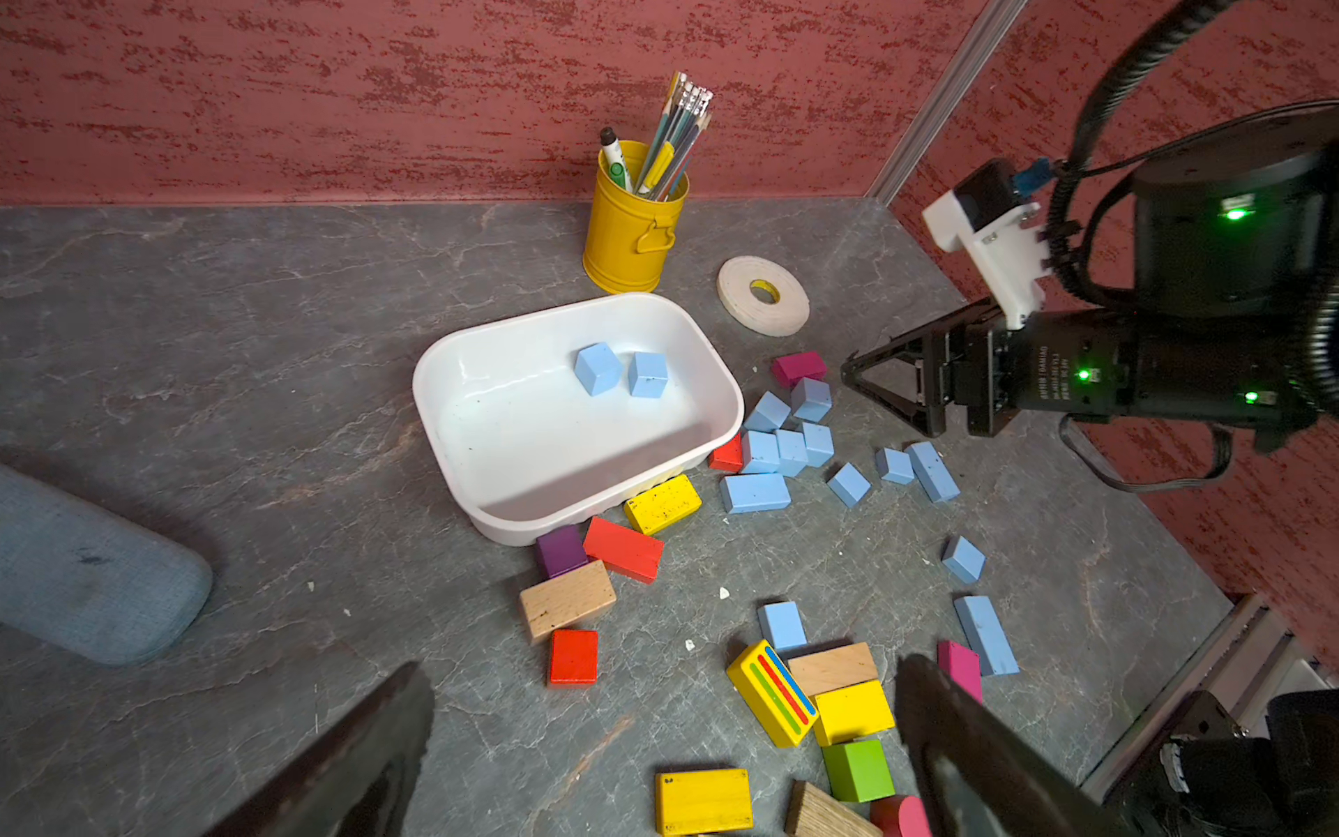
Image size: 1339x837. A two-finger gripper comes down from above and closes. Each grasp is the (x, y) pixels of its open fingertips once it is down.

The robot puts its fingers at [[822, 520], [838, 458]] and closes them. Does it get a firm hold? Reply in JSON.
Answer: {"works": false, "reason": "slips"}

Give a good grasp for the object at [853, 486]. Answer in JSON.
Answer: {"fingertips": [[838, 520], [854, 458]]}

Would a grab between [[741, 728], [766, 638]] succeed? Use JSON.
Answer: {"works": true}

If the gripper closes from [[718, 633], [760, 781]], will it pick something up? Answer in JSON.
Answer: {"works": false, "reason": "slips"}

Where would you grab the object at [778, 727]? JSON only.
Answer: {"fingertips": [[751, 625], [791, 770]]}

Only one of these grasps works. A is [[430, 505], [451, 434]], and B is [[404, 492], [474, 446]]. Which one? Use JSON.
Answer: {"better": "B", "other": "off_balance"}

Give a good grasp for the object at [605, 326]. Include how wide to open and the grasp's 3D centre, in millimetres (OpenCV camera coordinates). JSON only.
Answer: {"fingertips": [[631, 464], [655, 519]], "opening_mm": 47, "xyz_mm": [-16, 56, 368]}

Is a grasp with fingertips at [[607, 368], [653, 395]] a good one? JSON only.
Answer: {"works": false, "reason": "finger_hits_object"}

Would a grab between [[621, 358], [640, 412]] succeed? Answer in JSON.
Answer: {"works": true}

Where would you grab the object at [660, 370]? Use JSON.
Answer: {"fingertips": [[623, 361], [664, 409]]}

